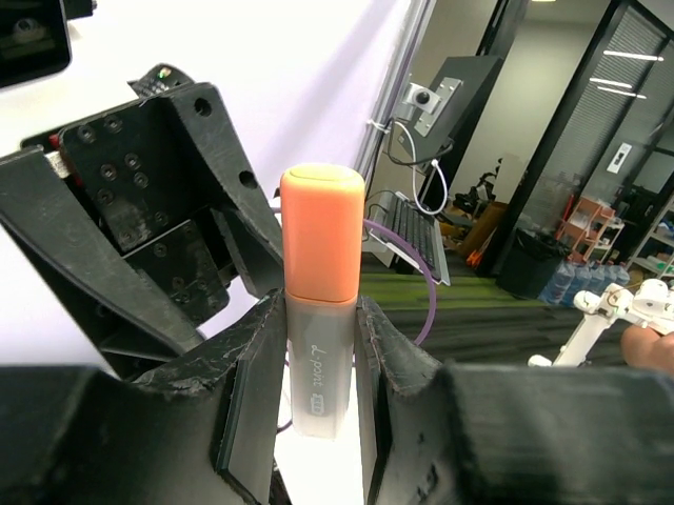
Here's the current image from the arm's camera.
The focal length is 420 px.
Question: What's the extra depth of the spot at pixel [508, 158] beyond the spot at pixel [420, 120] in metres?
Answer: 3.12

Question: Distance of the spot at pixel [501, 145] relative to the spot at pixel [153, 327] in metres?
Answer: 4.18

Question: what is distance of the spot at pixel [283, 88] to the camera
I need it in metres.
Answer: 0.68

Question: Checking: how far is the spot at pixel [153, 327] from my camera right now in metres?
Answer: 0.11

